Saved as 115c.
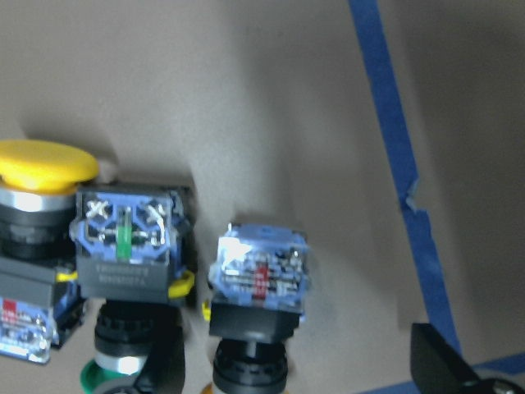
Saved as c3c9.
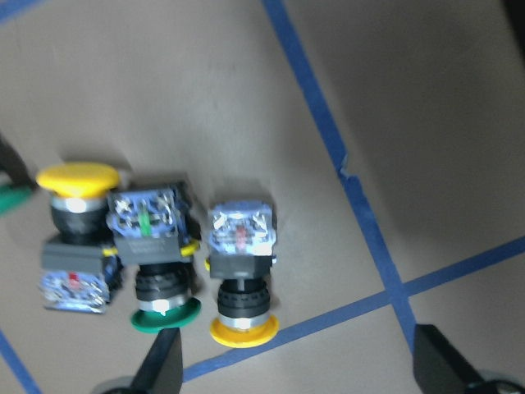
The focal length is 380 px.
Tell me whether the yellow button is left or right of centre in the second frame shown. Left
